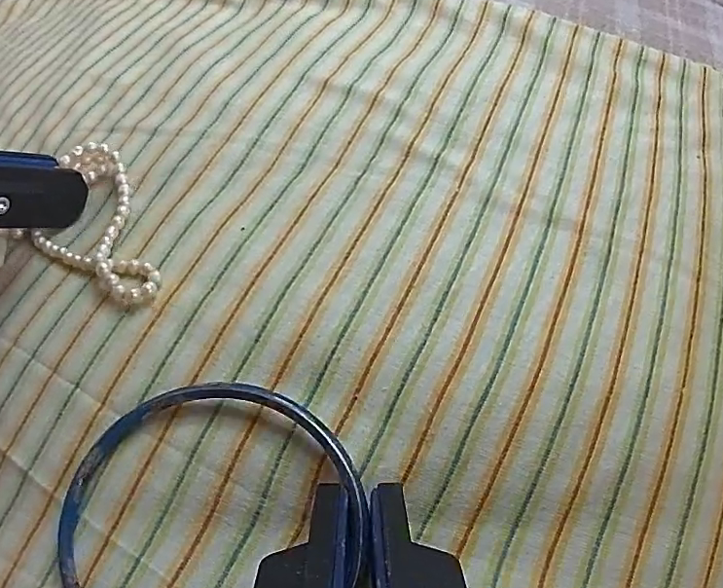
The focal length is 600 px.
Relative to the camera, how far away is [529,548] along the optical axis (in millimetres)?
114

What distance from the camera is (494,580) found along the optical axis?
0.111 m

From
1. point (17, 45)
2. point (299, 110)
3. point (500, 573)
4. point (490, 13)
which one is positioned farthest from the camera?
point (17, 45)

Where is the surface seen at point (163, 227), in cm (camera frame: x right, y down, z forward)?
(-5.7, -2.0, 16.7)

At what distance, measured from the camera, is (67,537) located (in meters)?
0.117

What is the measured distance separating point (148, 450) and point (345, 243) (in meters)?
0.073

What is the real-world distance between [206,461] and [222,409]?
13 mm

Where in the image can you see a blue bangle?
(92, 465)

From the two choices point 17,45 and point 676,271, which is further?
point 17,45

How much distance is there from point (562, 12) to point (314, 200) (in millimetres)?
153

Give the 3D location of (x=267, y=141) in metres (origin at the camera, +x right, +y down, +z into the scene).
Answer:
(-0.030, -0.049, 0.185)

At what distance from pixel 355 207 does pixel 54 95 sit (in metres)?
0.143

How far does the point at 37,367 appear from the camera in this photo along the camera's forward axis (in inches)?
5.64

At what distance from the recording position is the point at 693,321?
14.2 cm

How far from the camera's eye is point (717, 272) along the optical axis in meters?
0.150

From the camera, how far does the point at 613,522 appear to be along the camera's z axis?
0.380 ft

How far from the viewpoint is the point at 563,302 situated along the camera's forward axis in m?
0.147

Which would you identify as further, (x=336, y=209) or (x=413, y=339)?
(x=336, y=209)
